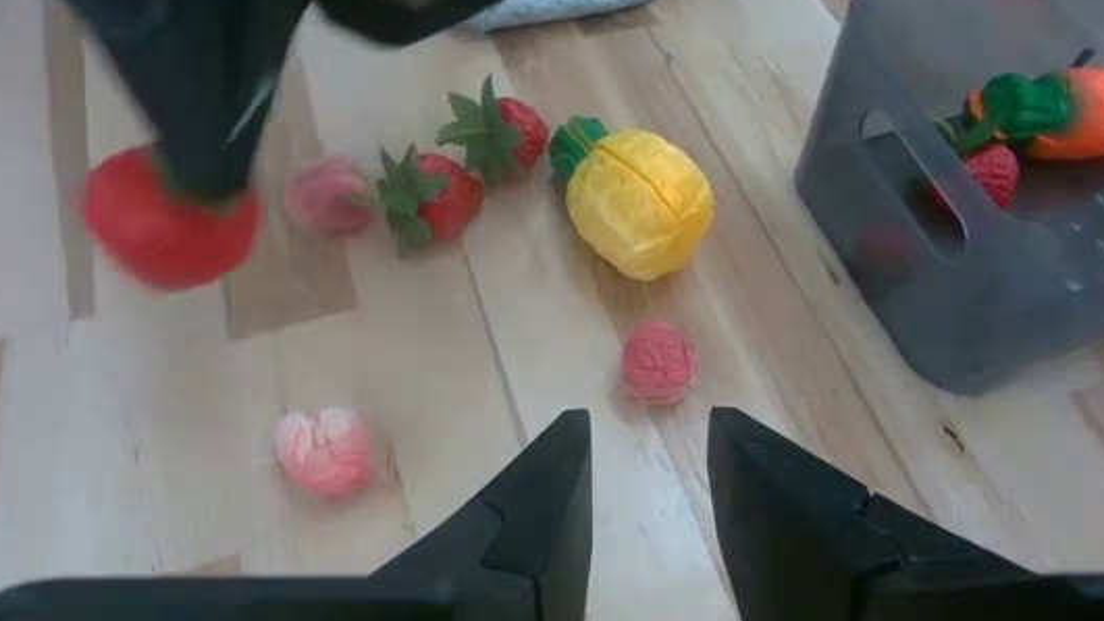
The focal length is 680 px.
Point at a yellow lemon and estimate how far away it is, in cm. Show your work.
Position in the image: (639, 202)
Endpoints: (582, 236), (673, 145)
Apparent size = sqrt((673 - 582)^2 + (236 - 145)^2) = 129 px
True size ≈ 4.6 cm
Depth = focal length * true size / apparent size = 680 * 4.6 / 129 = 24.2 cm
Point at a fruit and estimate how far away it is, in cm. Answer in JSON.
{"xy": [167, 229], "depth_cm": 15.7}
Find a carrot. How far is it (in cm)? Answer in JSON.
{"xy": [1084, 100], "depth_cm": 28.1}
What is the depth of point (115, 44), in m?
0.148
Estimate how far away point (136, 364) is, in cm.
23.5
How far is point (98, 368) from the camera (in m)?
0.233
